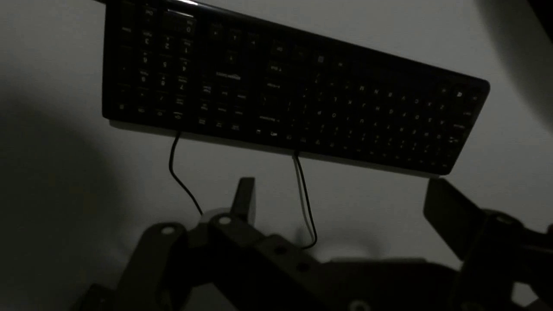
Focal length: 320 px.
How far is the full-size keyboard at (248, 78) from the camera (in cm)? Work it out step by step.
Actual size: about 45.0 cm
Endpoints: (102, 55), (478, 116)
Apparent size = sqrt((478 - 102)^2 + (116 - 55)^2) = 381 px
Distance = focal length * actual size / apparent size = 320 * 45.0 / 381 = 37.8 cm
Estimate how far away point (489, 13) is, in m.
0.370
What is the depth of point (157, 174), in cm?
39.8
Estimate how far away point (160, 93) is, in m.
0.338
